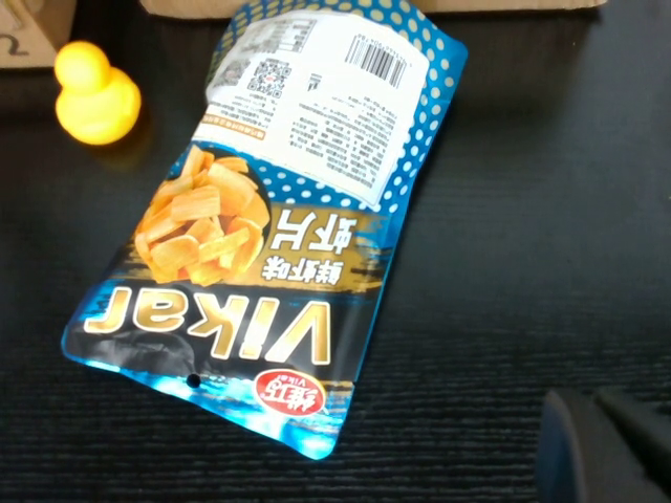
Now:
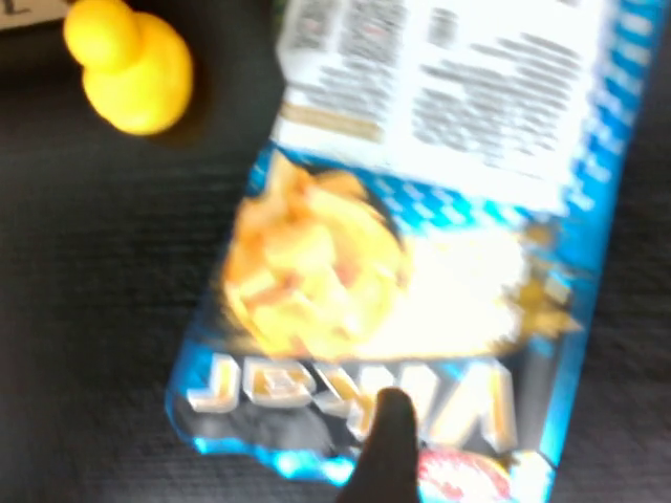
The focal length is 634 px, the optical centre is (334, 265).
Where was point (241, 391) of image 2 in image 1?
[129, 315]
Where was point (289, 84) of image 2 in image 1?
[211, 103]
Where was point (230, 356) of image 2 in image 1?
[128, 287]
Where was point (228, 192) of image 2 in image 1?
[149, 191]
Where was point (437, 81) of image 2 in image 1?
[308, 113]
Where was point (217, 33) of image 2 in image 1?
[165, 91]
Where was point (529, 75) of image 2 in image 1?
[366, 121]
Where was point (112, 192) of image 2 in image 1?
[57, 182]
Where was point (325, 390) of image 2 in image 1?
[197, 315]
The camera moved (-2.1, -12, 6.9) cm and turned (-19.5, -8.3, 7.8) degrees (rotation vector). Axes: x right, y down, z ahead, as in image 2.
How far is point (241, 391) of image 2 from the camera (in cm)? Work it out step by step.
In image 1: (129, 315)
Lens distortion: small
Corrected for the turn = (129, 315) rotated by (19.5, 8.3, -7.8) degrees = (217, 119)
Shift in y = 119 - 391 = -272 px
Pixels from centre = 119 - 265 = -146 px
Depth = (focal length × move down - pixels from centre × move ahead) / shift = (634 × (-12) - (-146) × 6.9) / (-272) = (-7608 - (-1007.4)) / (-272) = -6600.6 / (-272) = 24.3 cm
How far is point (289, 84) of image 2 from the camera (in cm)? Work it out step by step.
In image 1: (211, 103)
Lens distortion: small
Corrected for the turn = (211, 103) rotated by (19.5, 8.3, -7.8) degrees = (253, -137)
Shift in y = -137 - 84 = -221 px
Pixels from centre = -137 - 265 = -402 px
Depth = (focal length × move down - pixels from centre × move ahead) / shift = (634 × (-12) - (-402) × 6.9) / (-221) = (-7608 - (-2773.8)) / (-221) = -4834.2 / (-221) = 21.9 cm
